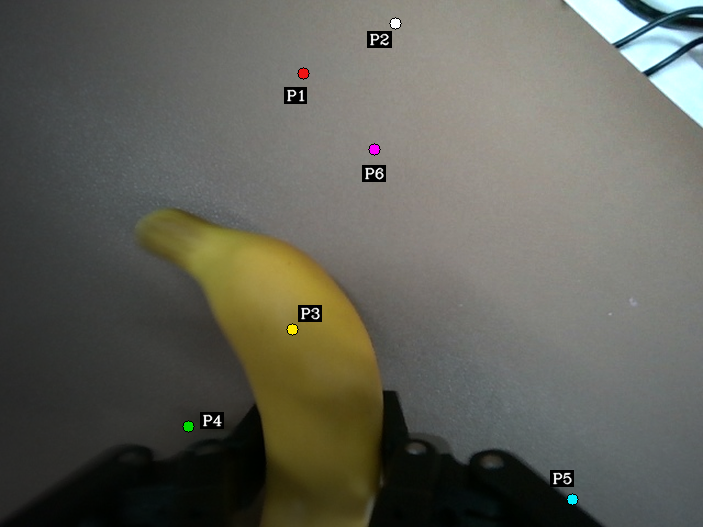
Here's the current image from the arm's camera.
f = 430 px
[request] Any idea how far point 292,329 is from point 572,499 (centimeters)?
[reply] 15.9 cm
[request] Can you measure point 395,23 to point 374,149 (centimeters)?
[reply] 5.3 cm
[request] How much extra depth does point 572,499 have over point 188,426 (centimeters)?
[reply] 3.1 cm
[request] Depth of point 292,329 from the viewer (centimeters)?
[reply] 12.0 cm
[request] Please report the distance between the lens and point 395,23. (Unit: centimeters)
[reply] 17.1 cm
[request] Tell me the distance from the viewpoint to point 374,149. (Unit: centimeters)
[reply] 17.0 cm
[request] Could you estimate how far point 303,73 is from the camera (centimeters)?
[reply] 16.4 cm
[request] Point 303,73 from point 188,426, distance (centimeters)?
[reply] 14.1 cm
